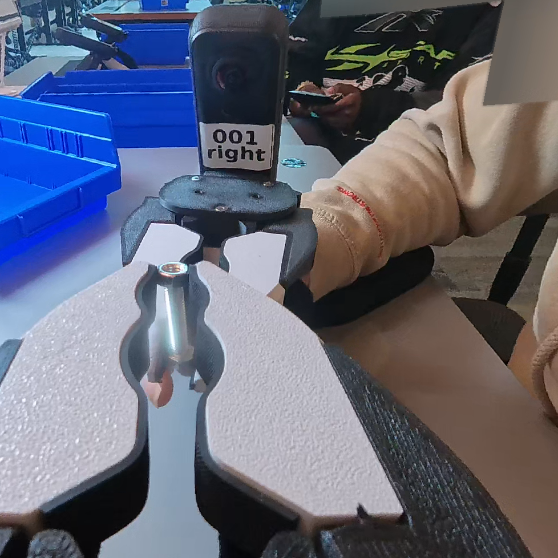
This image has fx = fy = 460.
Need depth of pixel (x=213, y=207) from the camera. Roughly 0.229 meters.
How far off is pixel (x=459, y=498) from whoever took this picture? Roughly 0.073 meters.
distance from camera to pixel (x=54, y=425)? Roughly 0.068 meters.
